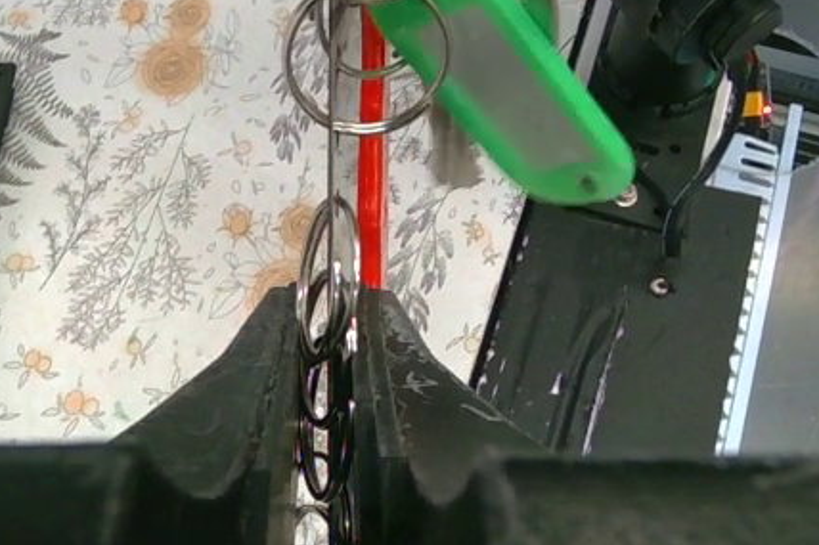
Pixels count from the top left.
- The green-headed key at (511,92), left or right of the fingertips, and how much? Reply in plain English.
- The off-center distance of the green-headed key at (511,92) from the gripper centerline is 2.5 cm right.
